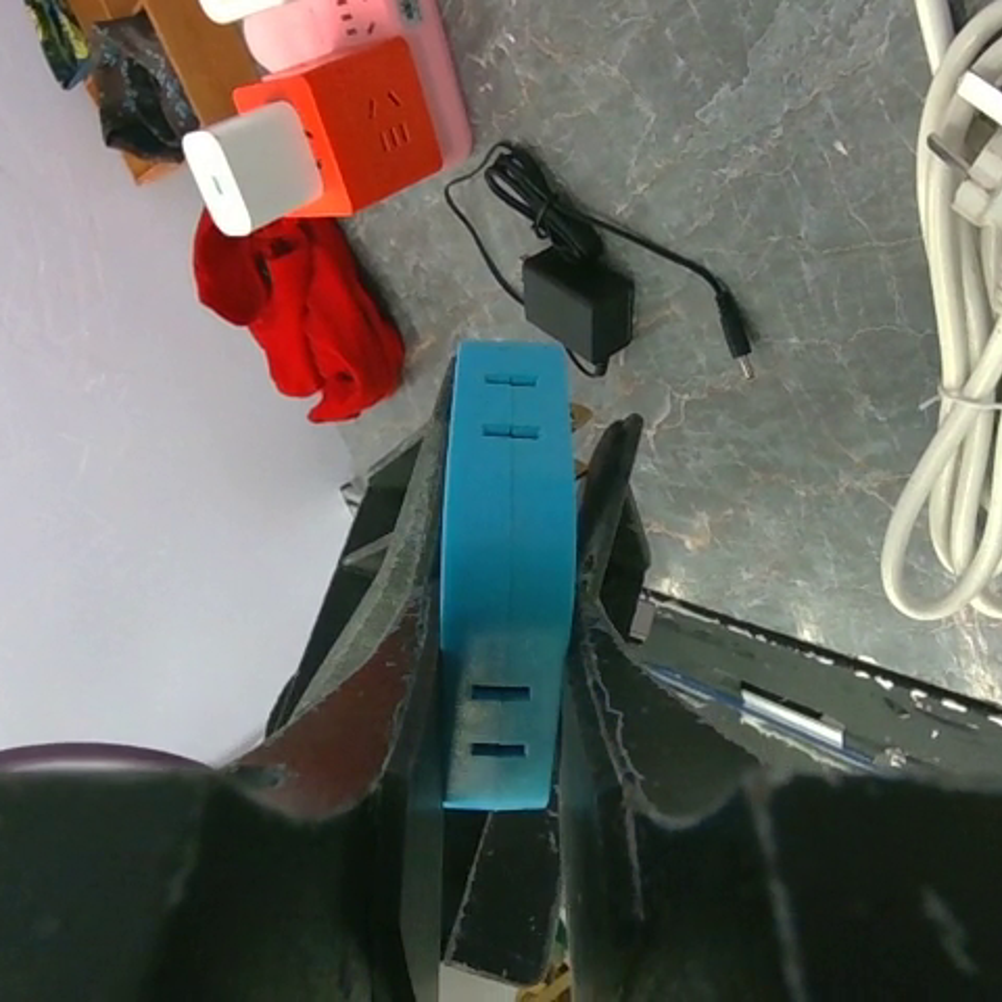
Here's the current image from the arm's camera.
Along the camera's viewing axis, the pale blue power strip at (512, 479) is 11.6 cm out.
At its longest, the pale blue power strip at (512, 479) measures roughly 6.9 cm.
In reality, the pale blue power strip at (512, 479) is 1.6 cm wide.
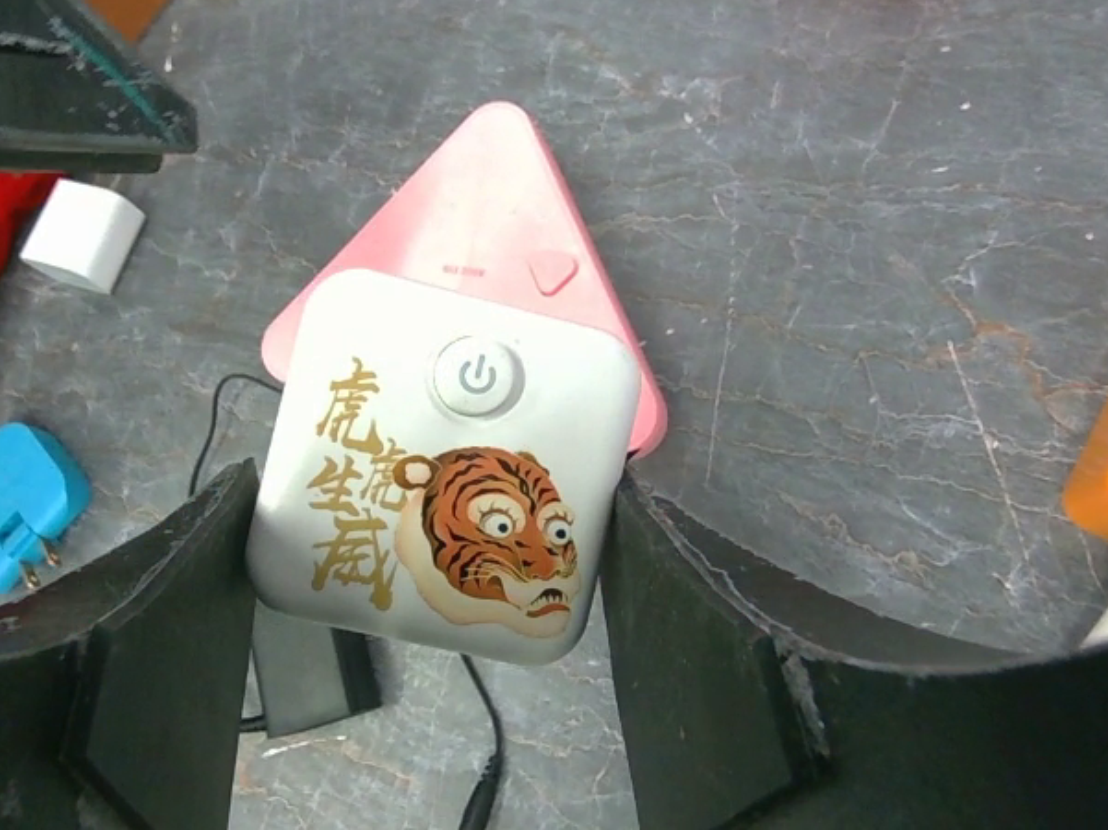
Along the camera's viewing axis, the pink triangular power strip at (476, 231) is 28.2 cm out.
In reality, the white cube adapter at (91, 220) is 4.4 cm wide.
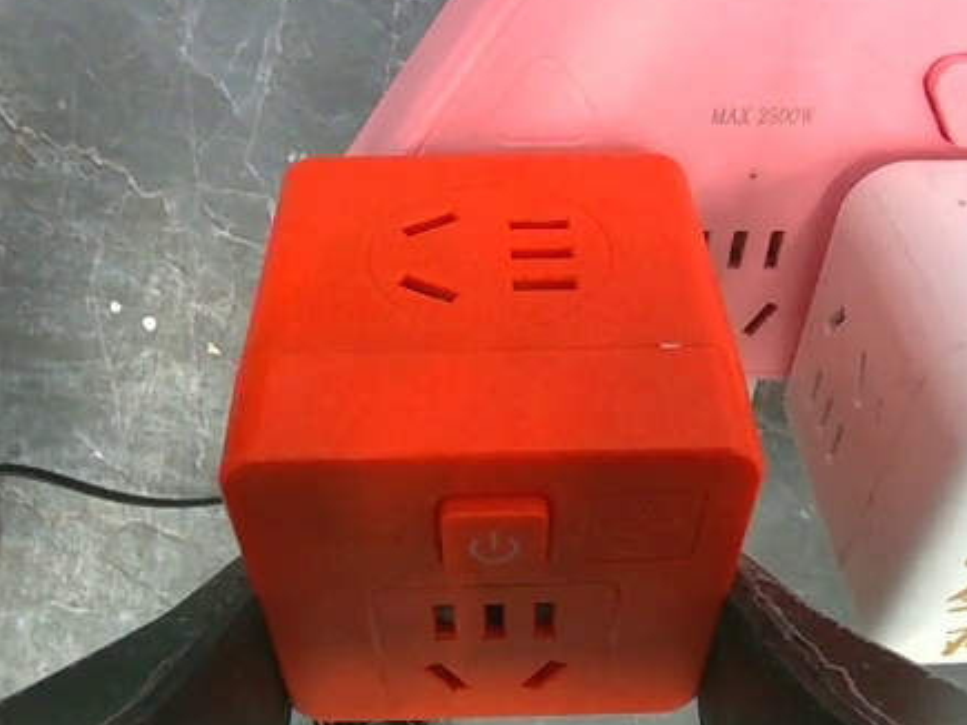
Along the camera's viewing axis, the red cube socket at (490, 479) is 10.3 cm out.
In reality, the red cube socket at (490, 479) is 5.6 cm wide.
